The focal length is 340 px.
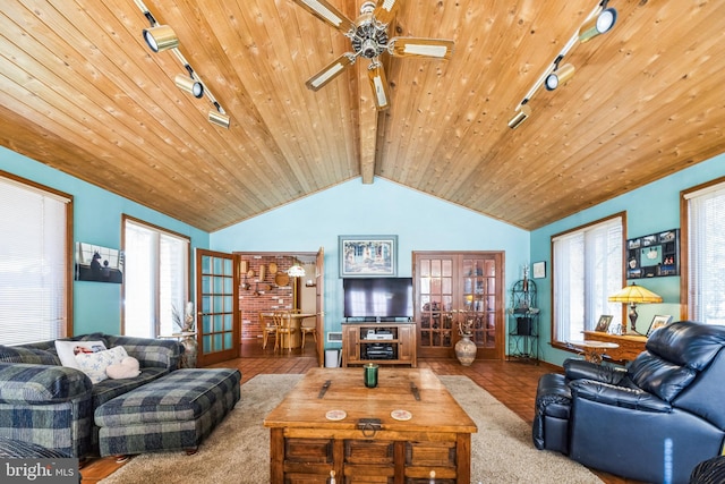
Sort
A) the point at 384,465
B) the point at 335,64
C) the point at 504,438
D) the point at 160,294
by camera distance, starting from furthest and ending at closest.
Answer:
the point at 160,294, the point at 504,438, the point at 335,64, the point at 384,465

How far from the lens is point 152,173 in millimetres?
3727

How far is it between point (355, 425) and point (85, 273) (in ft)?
10.5

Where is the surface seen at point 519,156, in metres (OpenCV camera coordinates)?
(1.72, -0.93, 3.75)

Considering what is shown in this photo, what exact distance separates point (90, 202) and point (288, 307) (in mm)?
5587

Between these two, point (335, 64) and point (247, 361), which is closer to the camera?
point (335, 64)

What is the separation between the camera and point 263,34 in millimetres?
2375

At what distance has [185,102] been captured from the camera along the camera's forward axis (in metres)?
2.78

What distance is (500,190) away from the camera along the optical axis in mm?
4867

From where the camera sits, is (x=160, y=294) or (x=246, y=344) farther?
(x=246, y=344)

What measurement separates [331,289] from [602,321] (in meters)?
3.96

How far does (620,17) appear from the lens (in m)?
1.92

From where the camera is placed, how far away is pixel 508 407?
3.50 meters

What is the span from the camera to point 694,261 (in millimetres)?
3016

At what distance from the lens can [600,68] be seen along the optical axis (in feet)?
7.52

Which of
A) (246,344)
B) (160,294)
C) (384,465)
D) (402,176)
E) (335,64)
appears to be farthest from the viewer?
(246,344)

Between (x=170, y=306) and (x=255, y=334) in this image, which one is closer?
(x=170, y=306)

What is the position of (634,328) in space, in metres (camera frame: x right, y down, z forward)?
(2.78, 0.88, 3.50)

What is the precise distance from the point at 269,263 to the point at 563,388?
23.6 feet

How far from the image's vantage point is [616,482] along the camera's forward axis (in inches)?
86.5

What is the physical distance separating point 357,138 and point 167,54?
2.66 meters

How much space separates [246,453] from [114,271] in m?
2.64

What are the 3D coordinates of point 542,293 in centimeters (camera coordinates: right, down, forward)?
(296, 84, 564)
